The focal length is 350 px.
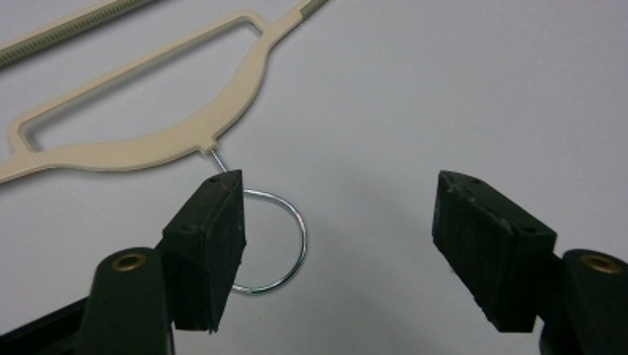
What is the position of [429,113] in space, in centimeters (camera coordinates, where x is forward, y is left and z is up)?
(19.9, -6.7, 3.7)

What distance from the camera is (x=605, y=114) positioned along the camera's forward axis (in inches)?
8.09

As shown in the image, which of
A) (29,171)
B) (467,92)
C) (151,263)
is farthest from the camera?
(467,92)

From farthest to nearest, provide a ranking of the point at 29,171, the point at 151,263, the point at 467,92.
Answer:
the point at 467,92
the point at 29,171
the point at 151,263

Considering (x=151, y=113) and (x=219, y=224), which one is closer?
(x=219, y=224)

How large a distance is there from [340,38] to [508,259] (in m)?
0.187

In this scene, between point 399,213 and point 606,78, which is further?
point 606,78

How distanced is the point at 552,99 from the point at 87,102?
0.898 ft

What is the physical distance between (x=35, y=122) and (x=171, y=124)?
73 millimetres

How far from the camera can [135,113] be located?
0.189 m

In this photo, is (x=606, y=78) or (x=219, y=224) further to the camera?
(x=606, y=78)

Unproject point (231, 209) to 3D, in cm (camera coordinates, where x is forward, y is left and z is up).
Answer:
(8.6, 2.1, -0.8)

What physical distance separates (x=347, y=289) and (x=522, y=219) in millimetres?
96

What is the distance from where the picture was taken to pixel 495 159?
0.187m

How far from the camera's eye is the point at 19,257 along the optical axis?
152 mm

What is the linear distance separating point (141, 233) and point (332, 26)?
6.74 inches

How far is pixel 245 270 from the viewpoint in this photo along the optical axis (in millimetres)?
155

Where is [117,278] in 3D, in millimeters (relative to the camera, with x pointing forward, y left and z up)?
(61, 35, -18)

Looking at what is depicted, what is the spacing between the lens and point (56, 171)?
0.561 feet

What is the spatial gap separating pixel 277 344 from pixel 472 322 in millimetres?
84

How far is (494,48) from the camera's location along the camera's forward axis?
0.740 feet

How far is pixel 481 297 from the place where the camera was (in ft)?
0.254

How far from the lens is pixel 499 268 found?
0.235ft
